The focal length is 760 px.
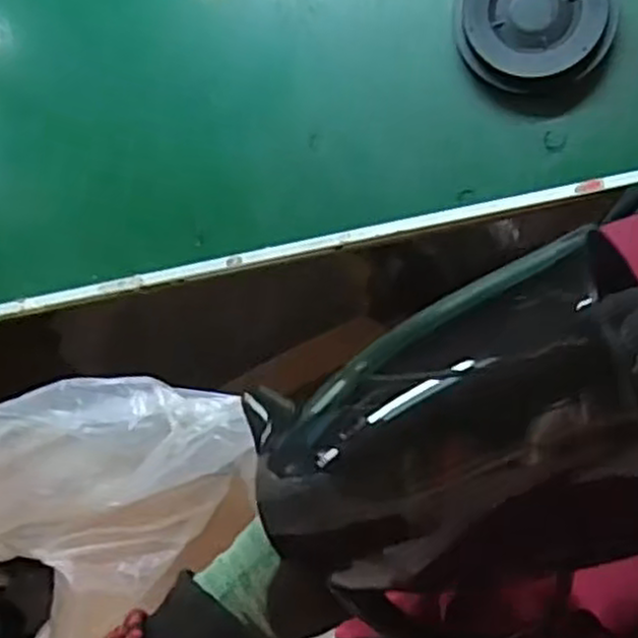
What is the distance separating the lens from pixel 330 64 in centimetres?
62.2

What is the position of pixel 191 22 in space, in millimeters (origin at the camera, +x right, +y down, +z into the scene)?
(-104, -246, 646)

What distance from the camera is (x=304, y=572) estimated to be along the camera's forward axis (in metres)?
0.417

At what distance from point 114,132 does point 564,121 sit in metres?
0.376

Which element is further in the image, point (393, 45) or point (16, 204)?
point (16, 204)

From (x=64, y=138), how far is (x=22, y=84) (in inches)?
2.64

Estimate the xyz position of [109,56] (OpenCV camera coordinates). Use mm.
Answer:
(-177, -225, 675)

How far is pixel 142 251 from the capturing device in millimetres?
671

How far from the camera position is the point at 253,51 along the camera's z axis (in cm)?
63.3

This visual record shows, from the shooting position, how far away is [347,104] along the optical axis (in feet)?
2.041

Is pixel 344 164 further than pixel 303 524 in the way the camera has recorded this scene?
Yes

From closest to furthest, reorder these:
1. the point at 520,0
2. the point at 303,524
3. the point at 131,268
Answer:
the point at 303,524
the point at 520,0
the point at 131,268

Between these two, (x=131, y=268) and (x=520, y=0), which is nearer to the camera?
(x=520, y=0)

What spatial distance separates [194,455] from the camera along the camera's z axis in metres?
0.613

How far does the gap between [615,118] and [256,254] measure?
1.010 ft

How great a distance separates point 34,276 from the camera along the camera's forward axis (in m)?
0.702

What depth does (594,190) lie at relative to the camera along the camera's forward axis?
566 mm

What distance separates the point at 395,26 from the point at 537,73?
12.5 cm

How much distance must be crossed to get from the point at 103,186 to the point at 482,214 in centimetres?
32.6

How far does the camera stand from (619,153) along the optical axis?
55.7 cm

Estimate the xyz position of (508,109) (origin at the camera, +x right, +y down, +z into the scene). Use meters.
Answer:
(0.147, -0.164, 0.579)

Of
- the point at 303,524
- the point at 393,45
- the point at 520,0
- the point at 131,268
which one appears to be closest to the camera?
the point at 303,524

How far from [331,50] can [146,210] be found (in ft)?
0.674
